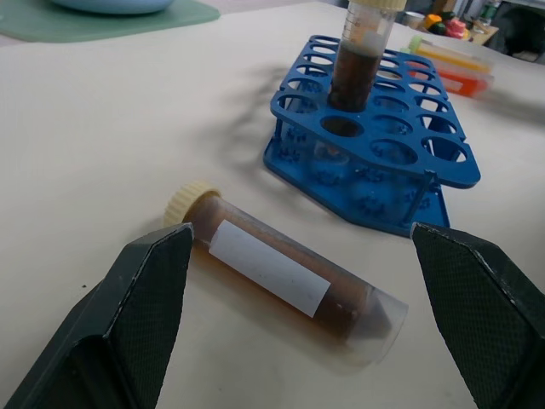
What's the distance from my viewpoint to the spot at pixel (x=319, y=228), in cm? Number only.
20.2

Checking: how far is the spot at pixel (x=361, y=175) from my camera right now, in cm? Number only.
23.1

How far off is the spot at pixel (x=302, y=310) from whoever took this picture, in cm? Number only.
14.5

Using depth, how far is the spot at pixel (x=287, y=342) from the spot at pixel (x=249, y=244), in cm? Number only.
4.5

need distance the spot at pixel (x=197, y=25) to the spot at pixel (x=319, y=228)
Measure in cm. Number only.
43.9

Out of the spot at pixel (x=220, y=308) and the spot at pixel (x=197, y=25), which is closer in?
spot at pixel (x=220, y=308)

